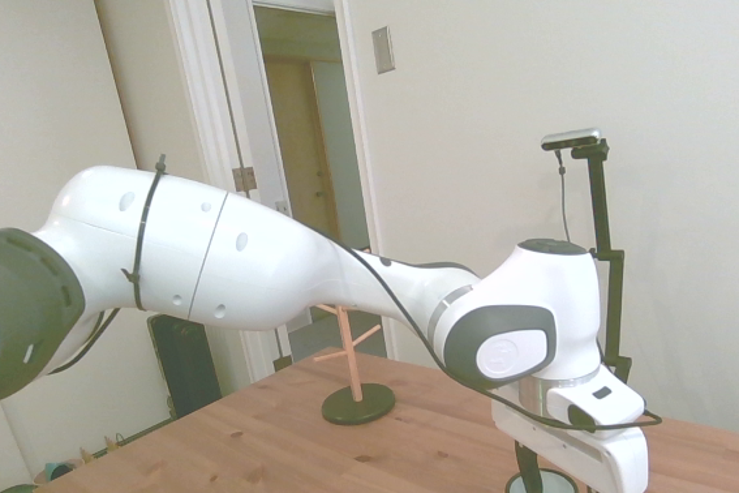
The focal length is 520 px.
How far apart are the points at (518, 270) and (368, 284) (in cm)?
15.4
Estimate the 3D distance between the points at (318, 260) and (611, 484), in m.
0.358
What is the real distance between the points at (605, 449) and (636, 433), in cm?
3.6
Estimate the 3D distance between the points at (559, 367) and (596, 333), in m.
0.049
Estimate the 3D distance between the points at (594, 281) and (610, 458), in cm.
17.1
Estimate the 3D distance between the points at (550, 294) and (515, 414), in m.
0.195
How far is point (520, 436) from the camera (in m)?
0.615
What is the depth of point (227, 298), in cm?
38.0
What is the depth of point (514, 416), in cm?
61.5
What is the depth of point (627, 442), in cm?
49.0
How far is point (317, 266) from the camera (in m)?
0.435
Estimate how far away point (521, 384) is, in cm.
54.5
